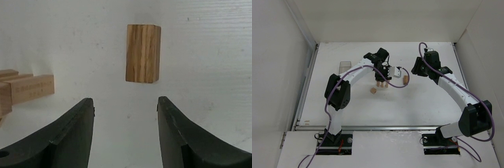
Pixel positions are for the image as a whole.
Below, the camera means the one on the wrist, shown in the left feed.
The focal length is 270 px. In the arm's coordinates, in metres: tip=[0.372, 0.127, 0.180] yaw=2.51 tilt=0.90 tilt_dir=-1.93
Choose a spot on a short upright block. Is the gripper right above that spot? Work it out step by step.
Short upright block: at (143, 53)
Spot straight below the gripper: (176, 82)
Gap right in the image ≈ -0.028 m
Gap up in the image ≈ 0.033 m
Image right, in the arm's axes = (cos(yaw), sin(yaw)) = (cos(2.51), sin(2.51)) = (-0.807, 0.590)
Image up, in the arm's axes = (-sin(yaw), cos(yaw)) = (-0.590, -0.807)
Move = gap right × image right + gap up × image up = -0.028 × (-0.807, 0.590) + 0.033 × (-0.590, -0.807) = (0.003, -0.043) m
Goal = tip + move = (0.372, 0.127) + (0.003, -0.043) = (0.375, 0.084) m
Distance to move = √(0.003² + (-0.043)²) = 0.043 m
Lined up (within 0.02 m)? 0.043 ≥ 0.02, so no
